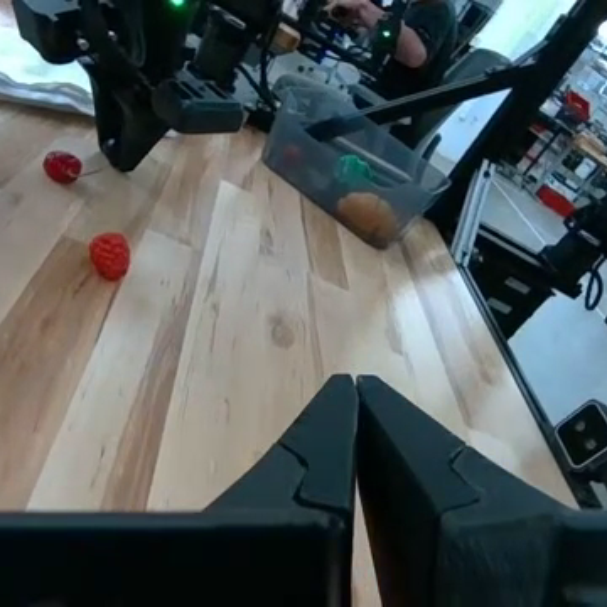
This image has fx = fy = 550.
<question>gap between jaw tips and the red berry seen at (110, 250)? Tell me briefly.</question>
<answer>Something like 25.4 centimeters.</answer>
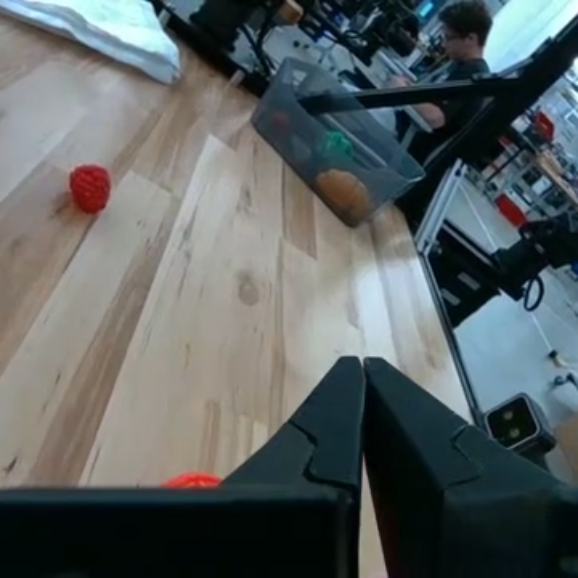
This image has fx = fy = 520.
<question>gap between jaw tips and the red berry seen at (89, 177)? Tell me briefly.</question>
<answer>Something like 26.0 centimeters.</answer>
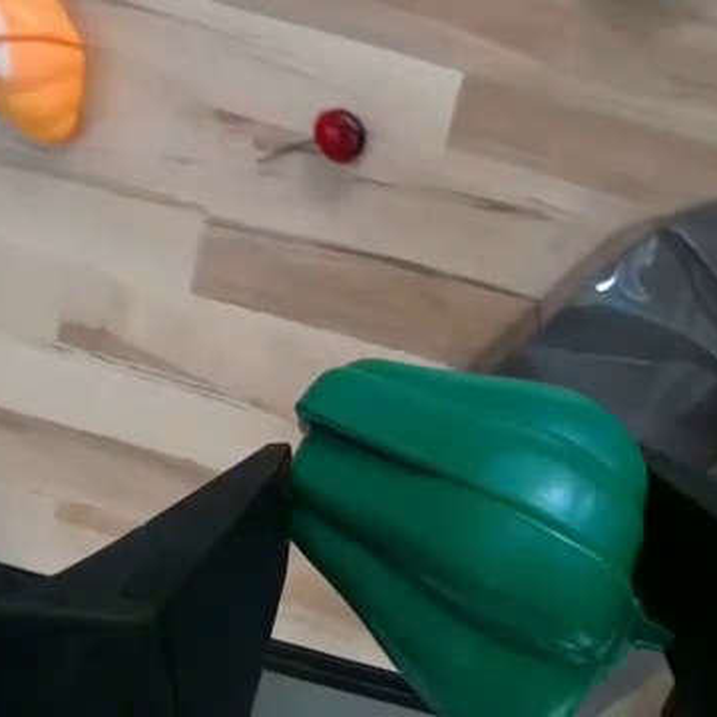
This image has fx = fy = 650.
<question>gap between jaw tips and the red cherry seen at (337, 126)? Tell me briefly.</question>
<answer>Something like 21.2 centimeters.</answer>
